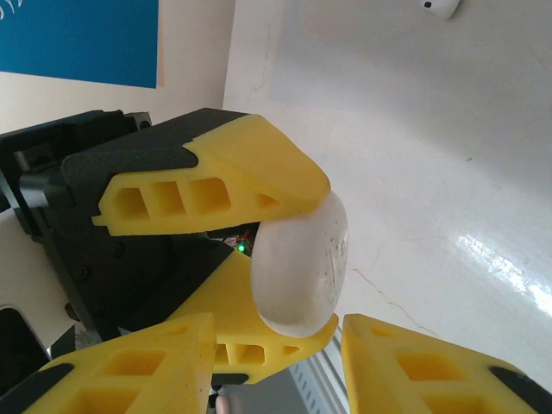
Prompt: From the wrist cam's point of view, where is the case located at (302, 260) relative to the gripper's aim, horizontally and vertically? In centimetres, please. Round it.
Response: 1cm right, 2cm up

